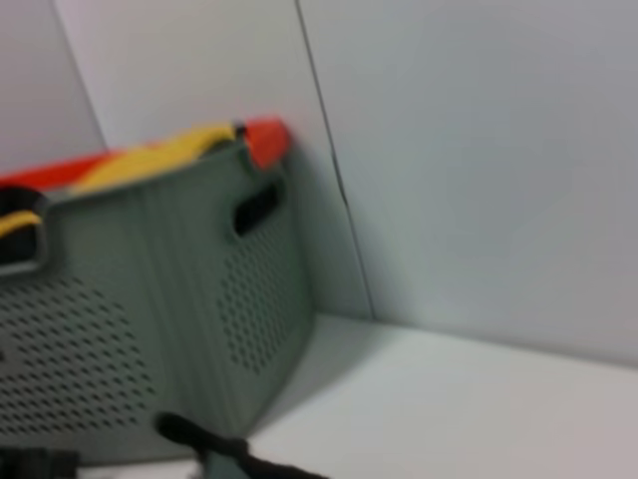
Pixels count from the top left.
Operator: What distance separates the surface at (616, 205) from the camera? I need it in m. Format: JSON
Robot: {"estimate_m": 0.382}
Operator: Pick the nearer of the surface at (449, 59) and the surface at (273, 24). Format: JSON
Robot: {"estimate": "surface at (449, 59)"}
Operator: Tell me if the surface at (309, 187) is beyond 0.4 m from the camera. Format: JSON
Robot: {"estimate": true}
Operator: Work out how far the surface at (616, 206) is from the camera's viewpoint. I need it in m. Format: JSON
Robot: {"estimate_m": 0.382}
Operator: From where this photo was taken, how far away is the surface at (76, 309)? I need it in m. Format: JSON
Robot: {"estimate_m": 0.393}
